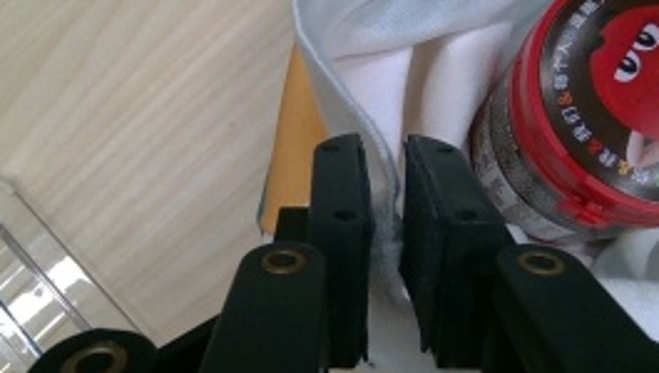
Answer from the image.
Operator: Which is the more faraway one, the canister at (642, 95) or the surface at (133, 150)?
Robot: surface at (133, 150)
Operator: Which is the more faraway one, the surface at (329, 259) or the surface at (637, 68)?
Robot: surface at (637, 68)
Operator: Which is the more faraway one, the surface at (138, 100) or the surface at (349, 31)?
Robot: surface at (138, 100)
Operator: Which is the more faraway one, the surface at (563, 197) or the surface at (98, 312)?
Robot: surface at (98, 312)
